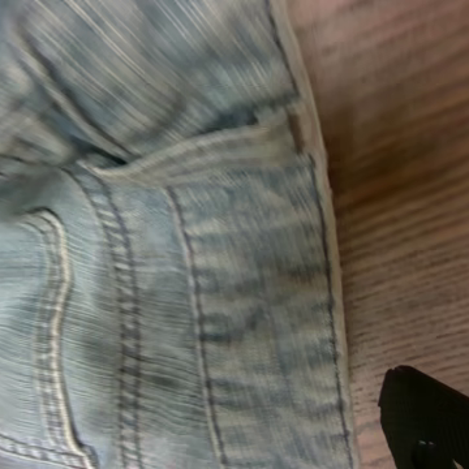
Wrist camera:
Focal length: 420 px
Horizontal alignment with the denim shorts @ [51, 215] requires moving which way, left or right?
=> left
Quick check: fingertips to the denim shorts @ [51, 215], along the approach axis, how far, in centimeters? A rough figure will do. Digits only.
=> 8
